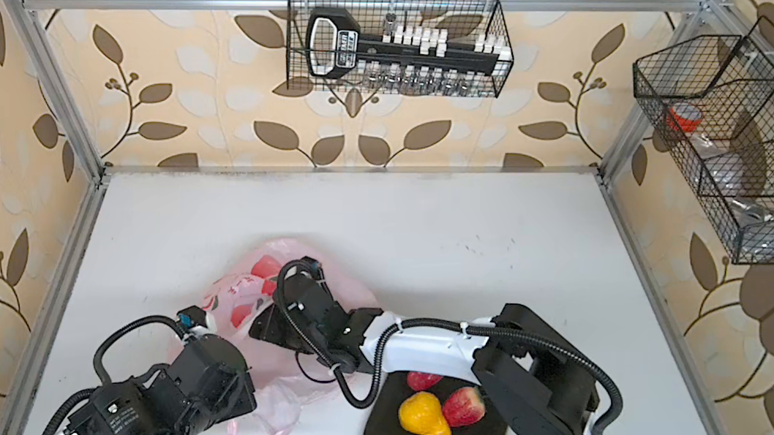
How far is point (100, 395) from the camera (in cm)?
52.7
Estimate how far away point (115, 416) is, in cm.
50.5
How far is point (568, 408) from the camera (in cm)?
51.9
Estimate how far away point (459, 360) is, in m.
0.556
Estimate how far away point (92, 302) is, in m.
1.023
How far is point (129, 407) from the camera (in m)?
0.512
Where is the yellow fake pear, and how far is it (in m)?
(420, 413), 0.814 m
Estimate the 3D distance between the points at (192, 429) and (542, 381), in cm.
36.2
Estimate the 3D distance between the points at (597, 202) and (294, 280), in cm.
78.3
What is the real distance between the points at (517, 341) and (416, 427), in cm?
30.4
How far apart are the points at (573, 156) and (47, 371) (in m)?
1.179
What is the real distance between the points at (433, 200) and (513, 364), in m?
0.719
